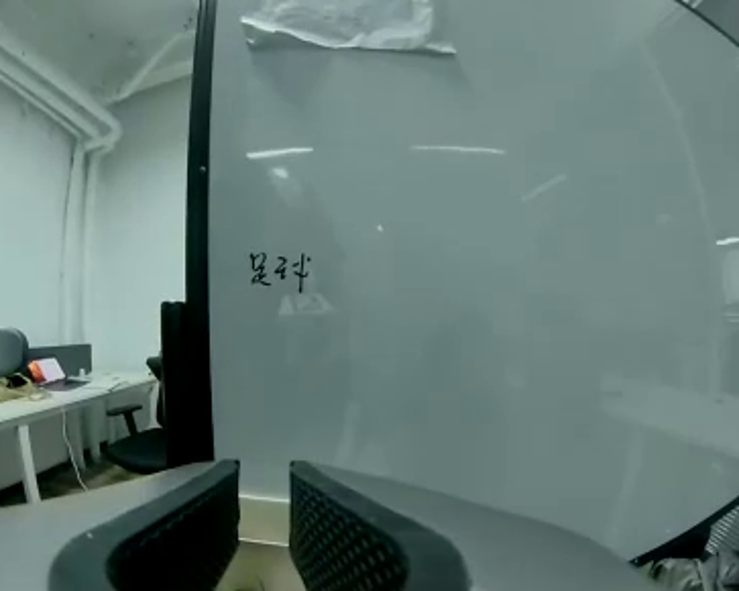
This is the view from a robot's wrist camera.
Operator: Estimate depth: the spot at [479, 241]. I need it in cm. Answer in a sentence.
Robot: The camera sees the spot at [479, 241] at a depth of 26.0 centimetres.
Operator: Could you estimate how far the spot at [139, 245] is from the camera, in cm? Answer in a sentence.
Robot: The spot at [139, 245] appears at a camera distance of 192.0 centimetres.
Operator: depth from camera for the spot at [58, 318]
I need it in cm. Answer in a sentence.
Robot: The camera sees the spot at [58, 318] at a depth of 148.2 centimetres.
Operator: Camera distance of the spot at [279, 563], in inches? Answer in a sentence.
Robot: From the lens, the spot at [279, 563] is about 6.4 inches away.
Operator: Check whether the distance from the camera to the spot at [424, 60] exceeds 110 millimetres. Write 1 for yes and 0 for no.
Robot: 1
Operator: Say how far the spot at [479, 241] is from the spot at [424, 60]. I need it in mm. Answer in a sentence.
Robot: The distance separating the spot at [479, 241] and the spot at [424, 60] is roughly 177 millimetres.
